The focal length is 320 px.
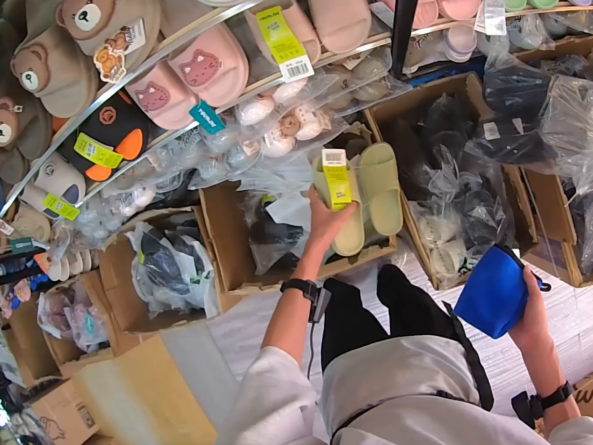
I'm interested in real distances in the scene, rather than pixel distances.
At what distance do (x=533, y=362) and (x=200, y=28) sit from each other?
2.191ft

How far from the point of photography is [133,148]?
62.3 cm

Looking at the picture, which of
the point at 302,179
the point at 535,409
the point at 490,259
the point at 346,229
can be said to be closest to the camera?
the point at 535,409

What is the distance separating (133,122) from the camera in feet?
1.90

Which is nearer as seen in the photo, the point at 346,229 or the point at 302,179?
the point at 346,229

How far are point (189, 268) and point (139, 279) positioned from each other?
0.51 meters

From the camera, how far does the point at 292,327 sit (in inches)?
19.56

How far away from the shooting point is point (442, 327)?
63.5 cm

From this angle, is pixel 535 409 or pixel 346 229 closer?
pixel 535 409

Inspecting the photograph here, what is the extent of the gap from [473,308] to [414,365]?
0.465 ft

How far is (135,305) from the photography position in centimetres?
130.4

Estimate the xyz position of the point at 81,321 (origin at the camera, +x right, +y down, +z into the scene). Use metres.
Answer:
(-1.006, 0.426, 1.160)

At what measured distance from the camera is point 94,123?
534 mm

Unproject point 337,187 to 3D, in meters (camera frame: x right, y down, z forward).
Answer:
(0.091, -0.077, 0.698)

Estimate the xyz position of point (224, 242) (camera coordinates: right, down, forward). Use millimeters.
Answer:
(-248, 68, 1078)

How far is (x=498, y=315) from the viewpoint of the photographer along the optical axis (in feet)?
1.40

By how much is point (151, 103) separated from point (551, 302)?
192.4 cm

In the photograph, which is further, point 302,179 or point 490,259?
point 302,179

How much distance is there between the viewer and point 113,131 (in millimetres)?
569

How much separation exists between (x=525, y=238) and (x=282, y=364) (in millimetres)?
800

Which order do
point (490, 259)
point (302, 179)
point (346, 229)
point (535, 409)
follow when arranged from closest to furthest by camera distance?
1. point (535, 409)
2. point (490, 259)
3. point (346, 229)
4. point (302, 179)

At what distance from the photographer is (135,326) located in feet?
4.15

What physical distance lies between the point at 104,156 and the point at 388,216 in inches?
27.70
